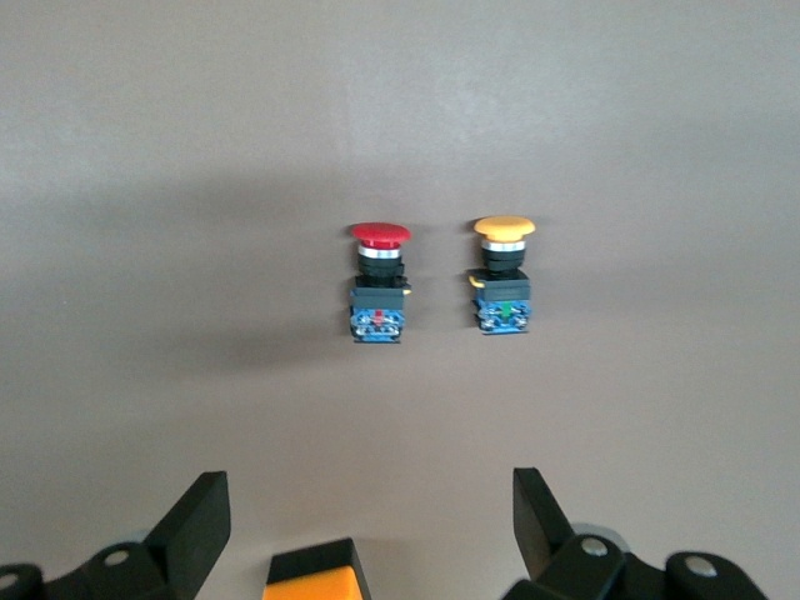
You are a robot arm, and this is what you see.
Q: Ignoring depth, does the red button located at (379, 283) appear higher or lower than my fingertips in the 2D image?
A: higher
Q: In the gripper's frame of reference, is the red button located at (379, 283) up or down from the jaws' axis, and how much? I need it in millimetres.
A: up 53 mm
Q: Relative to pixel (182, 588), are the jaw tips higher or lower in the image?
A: higher
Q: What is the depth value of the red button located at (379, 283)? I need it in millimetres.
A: 322 mm
